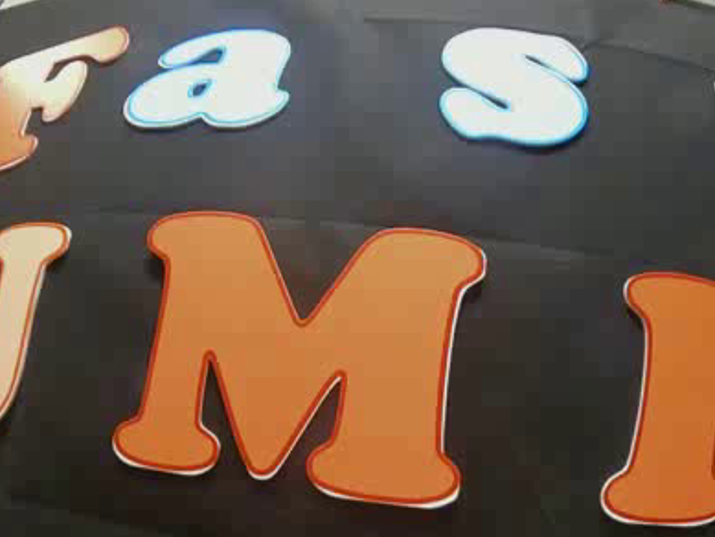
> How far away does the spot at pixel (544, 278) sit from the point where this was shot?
Its depth is about 71.1 centimeters.
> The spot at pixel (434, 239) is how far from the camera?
Maybe 74.6 centimeters.
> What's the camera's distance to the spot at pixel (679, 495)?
I'd say 56.9 centimeters.
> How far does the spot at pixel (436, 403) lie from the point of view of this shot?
64.7 centimeters.
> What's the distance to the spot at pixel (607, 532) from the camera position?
Somewhere near 56.6 centimeters.
